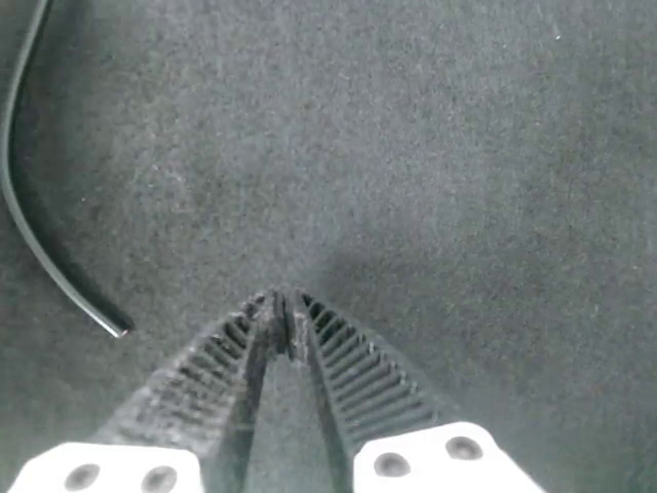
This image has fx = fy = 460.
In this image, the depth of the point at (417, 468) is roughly 7.2 cm.
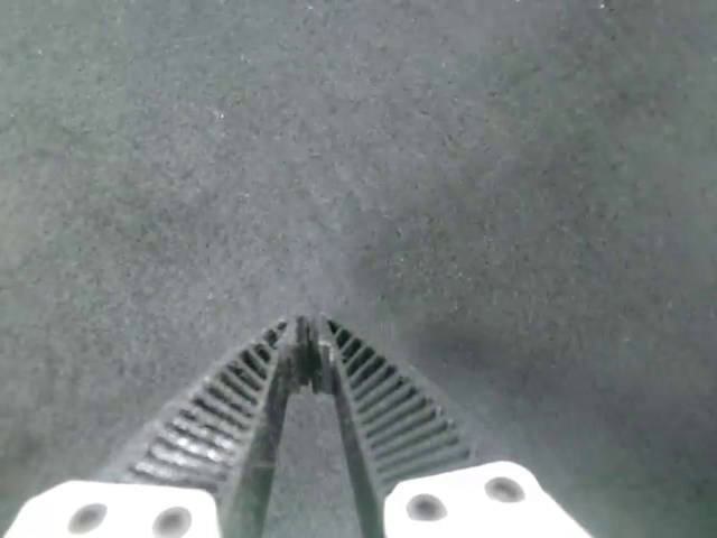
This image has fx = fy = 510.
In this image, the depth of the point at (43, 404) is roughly 16.9 cm.
